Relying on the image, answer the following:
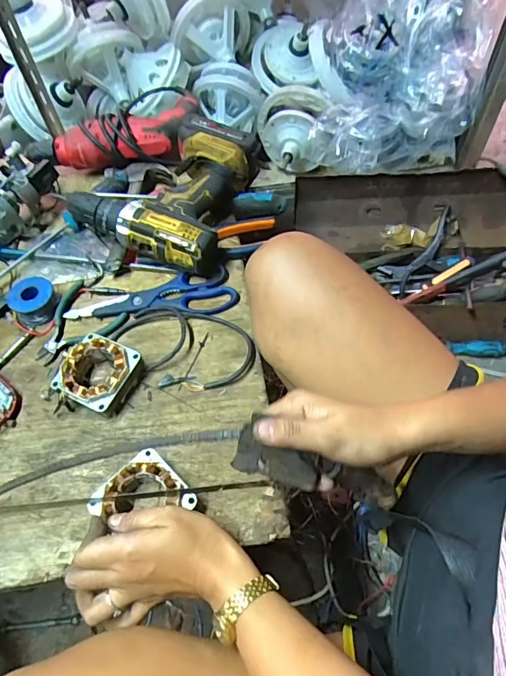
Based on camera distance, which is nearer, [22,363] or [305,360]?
[305,360]

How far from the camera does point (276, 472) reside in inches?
13.08

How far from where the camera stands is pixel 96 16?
0.783 metres

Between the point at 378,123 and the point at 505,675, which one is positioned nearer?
the point at 505,675

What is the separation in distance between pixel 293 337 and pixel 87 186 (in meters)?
0.449

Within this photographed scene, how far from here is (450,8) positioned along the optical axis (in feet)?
2.415

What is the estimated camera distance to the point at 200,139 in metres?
0.587

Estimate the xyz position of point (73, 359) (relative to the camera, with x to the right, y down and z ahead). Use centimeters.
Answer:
(-19.6, 2.3, 48.1)

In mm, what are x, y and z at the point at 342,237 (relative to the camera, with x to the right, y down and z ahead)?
(183, -206, 904)

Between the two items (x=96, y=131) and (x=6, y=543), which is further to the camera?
(x=96, y=131)

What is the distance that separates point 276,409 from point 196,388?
0.173 metres

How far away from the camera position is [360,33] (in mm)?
768

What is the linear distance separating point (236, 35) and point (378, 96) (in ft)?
0.990

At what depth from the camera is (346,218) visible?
0.905 m

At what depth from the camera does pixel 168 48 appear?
0.783m

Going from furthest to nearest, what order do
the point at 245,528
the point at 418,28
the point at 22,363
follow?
the point at 418,28 > the point at 22,363 > the point at 245,528

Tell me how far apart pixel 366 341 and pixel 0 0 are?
0.640 meters

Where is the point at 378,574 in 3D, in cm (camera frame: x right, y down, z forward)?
(18.9, 35.5, 66.2)

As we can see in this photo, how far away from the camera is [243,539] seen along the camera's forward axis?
1.314 feet

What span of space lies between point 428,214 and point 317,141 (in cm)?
27.3

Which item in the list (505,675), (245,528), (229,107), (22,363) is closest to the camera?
(505,675)

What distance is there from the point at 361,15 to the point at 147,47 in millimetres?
425

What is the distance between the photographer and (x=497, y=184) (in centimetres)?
84.2
